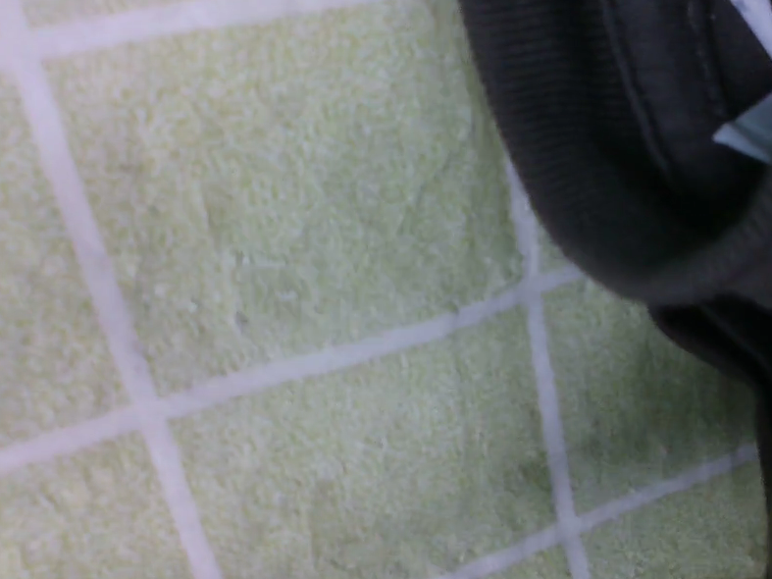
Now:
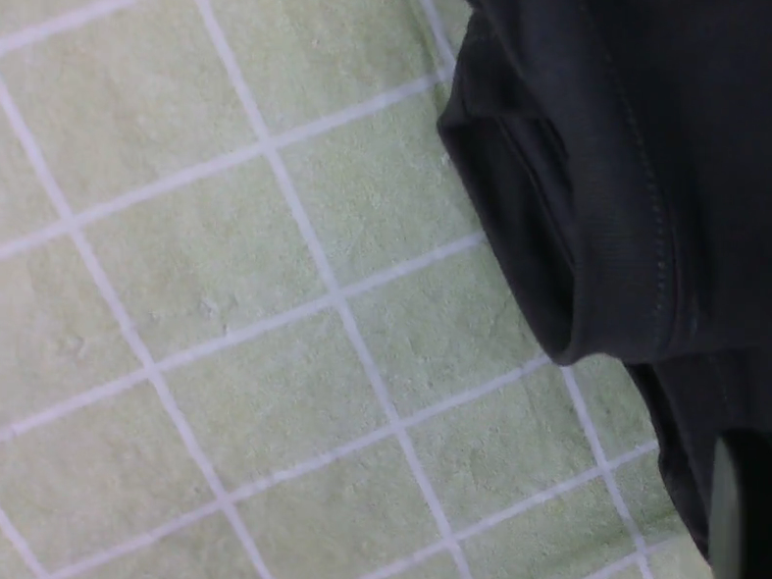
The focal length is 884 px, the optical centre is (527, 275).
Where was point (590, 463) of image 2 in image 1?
[554, 523]
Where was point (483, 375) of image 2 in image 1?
[382, 327]
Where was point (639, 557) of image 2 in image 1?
out of view
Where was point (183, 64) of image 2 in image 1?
out of view
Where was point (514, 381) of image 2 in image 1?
[444, 347]
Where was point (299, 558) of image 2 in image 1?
out of view
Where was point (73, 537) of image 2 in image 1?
out of view
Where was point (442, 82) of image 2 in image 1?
out of view
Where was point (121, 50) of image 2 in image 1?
out of view
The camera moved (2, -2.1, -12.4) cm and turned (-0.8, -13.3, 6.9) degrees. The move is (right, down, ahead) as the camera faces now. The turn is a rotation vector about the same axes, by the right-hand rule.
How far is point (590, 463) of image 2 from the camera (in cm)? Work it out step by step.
Same point in image 1: (554, 523)
Lens distortion: small
With the camera's turn undone = (554, 523) rotated by (0.8, 13.3, -6.9) degrees = (794, 501)
Shift in x = 794 − 590 = 204 px
Pixels from centre = 794 − 527 = 267 px
Depth = (focal length × move right − pixels from centre × move ahead) ÷ shift = (884 × 2 − 267 × (-12.4)) ÷ 204 = (1768 − (-3310.8)) ÷ 204 = 5078.8 ÷ 204 = 24.9 cm
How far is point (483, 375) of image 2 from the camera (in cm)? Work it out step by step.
Same point in image 1: (382, 327)
Lens distortion: small
With the camera's turn undone = (382, 327) rotated by (0.8, 13.3, -6.9) degrees = (595, 319)
Shift in x = 595 − 483 = 112 px
Pixels from centre = 595 − 527 = 68 px
Depth = (focal length × move right − pixels from centre × move ahead) ÷ shift = (884 × 2 − 68 × (-12.4)) ÷ 112 = (1768 − (-843.2)) ÷ 112 = 2611.2 ÷ 112 = 23.3 cm
